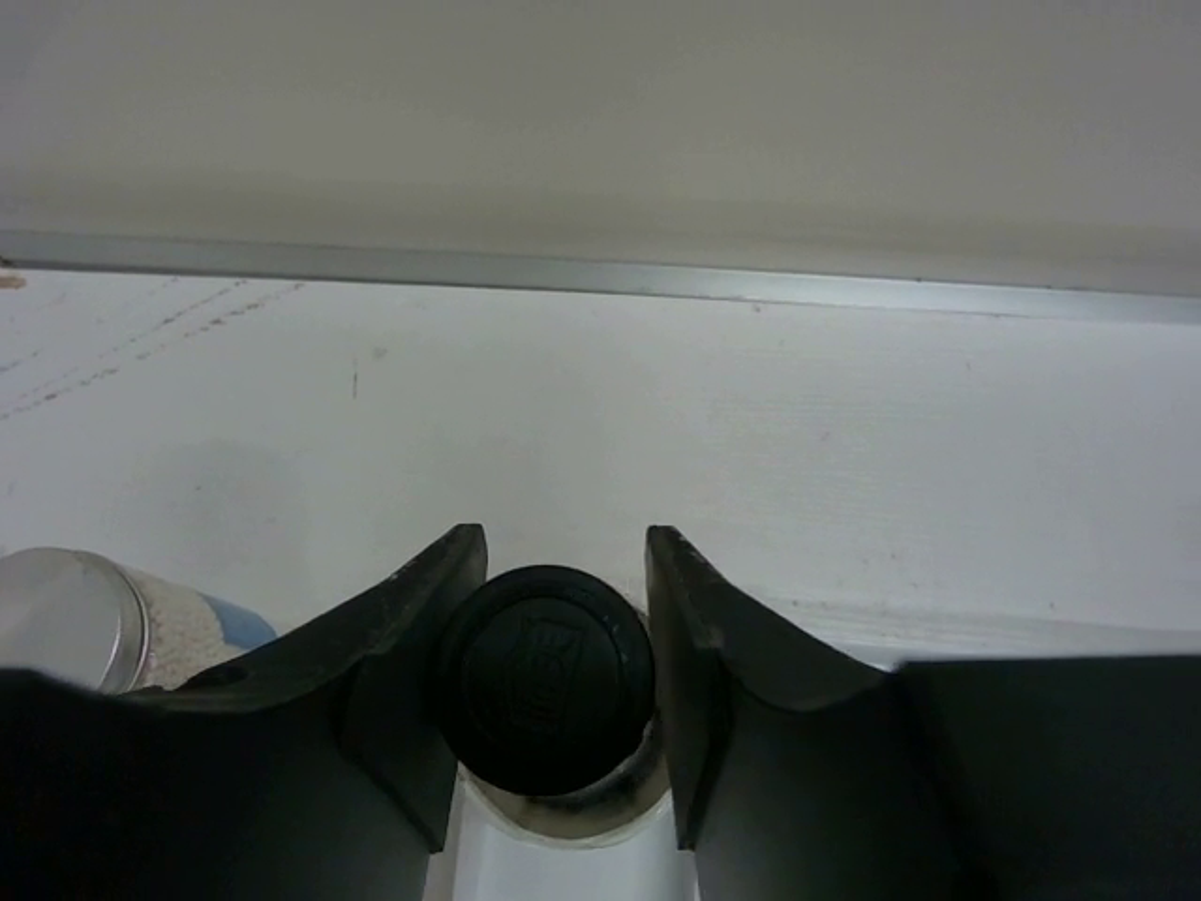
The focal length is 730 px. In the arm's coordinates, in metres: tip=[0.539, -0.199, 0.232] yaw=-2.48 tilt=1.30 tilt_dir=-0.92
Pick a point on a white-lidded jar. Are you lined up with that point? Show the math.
White-lidded jar: at (89, 620)
Going straight down, the gripper lands at: (576, 679)
Error right in the image ≈ -0.140 m
Error up in the image ≈ -0.001 m
Image right, in the arm's axes = (cos(yaw), sin(yaw)) = (cos(-2.48), sin(-2.48)) = (-0.789, -0.614)
Image up, in the arm's axes = (-sin(yaw), cos(yaw)) = (0.614, -0.789)
Move = error right × image right + error up × image up = -0.140 × (-0.789, -0.614) + (-0.001) × (0.614, -0.789) = (0.110, 0.087) m
New position = tip + move = (0.539, -0.199) + (0.110, 0.087) = (0.649, -0.112) m
Length of the move = √(0.110² + 0.087²) = 0.140 m
Lined up (within 0.02 m)? 0.140 ≥ 0.02, so no
